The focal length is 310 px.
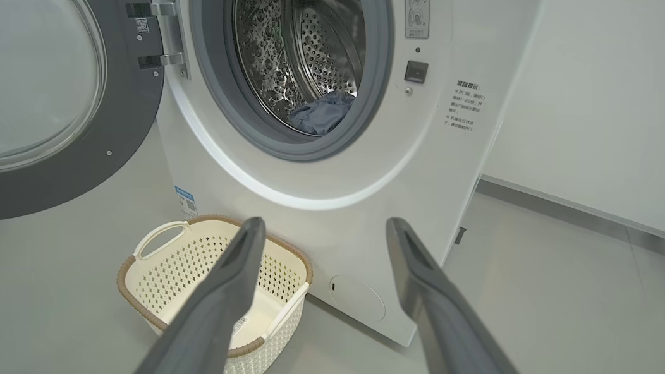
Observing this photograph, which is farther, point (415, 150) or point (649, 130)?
point (649, 130)

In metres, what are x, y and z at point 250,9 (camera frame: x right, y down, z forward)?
(-0.142, -0.304, 0.537)

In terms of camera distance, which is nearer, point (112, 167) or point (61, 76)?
point (61, 76)

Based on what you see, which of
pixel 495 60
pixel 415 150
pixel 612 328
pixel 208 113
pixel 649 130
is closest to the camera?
pixel 495 60

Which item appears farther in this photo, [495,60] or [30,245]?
[30,245]

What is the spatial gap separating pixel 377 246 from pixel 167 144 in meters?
0.436

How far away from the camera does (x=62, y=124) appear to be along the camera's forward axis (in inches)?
14.96

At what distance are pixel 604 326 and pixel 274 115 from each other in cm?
74.9

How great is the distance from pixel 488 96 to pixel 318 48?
48.3 cm

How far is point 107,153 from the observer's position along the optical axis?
1.447ft

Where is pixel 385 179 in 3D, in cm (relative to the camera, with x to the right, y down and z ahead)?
(6.4, -0.9, 38.6)

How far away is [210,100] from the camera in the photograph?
498mm

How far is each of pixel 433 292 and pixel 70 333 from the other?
0.663 metres

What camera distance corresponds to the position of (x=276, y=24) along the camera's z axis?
65.2 centimetres

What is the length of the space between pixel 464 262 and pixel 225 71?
63.2 cm

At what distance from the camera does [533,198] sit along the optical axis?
989 mm

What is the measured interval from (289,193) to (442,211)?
0.784ft

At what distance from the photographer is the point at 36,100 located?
1.138 feet

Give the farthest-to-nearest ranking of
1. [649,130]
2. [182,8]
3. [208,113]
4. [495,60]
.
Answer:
1. [649,130]
2. [208,113]
3. [182,8]
4. [495,60]

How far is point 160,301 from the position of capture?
20.74 inches

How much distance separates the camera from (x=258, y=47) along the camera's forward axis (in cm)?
57.6

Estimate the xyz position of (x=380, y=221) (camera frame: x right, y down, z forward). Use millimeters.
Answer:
(62, 45, 412)

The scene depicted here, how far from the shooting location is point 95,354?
467 millimetres
